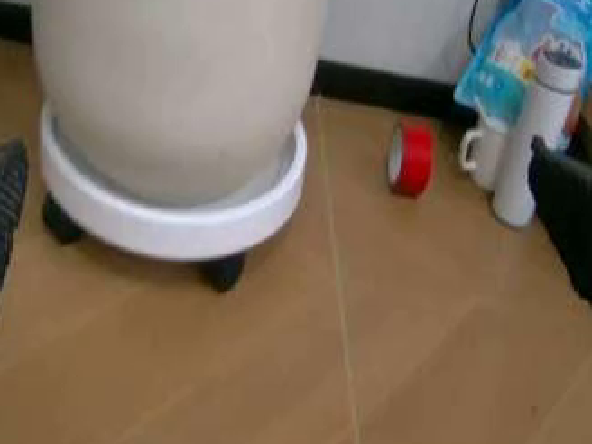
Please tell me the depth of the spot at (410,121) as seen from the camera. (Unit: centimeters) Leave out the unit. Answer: 125.1
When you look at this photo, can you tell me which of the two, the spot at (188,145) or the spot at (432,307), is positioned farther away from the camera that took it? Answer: spot at (432,307)
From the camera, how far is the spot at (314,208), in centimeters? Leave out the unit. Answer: 98.6
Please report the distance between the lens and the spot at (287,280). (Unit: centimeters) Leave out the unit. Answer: 85.9
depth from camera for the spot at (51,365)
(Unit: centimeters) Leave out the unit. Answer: 67.5
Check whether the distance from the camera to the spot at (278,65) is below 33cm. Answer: No
